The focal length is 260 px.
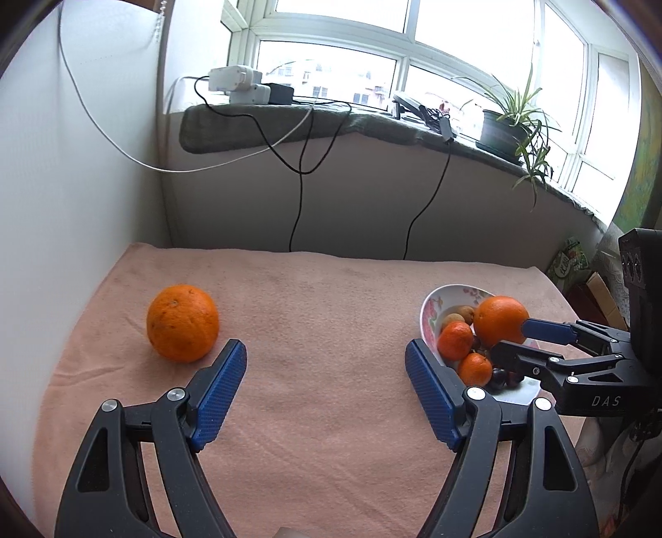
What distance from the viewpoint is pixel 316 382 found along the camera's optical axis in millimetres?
211

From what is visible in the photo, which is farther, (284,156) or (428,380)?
(284,156)

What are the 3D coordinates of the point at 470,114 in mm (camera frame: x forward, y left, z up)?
(983, -764, 848)

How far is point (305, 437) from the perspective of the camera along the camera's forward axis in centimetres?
17.0

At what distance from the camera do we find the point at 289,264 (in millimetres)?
328

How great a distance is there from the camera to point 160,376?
18.2 cm

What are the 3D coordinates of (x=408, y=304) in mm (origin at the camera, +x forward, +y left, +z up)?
(305, -103, -37)

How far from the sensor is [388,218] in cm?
48.2

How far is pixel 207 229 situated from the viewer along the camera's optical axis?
45.9 centimetres

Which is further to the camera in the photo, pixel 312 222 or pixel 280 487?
pixel 312 222

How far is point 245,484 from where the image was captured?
130mm

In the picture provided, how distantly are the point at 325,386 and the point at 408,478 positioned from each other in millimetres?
111

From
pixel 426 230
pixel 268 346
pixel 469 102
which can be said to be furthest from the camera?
pixel 469 102

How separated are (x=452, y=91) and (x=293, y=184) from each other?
1169 millimetres

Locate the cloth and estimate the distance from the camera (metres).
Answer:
[331,298], 0.296 metres

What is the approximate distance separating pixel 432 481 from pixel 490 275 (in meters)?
0.365

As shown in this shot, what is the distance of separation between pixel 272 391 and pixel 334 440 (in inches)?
2.68

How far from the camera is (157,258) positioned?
300 mm
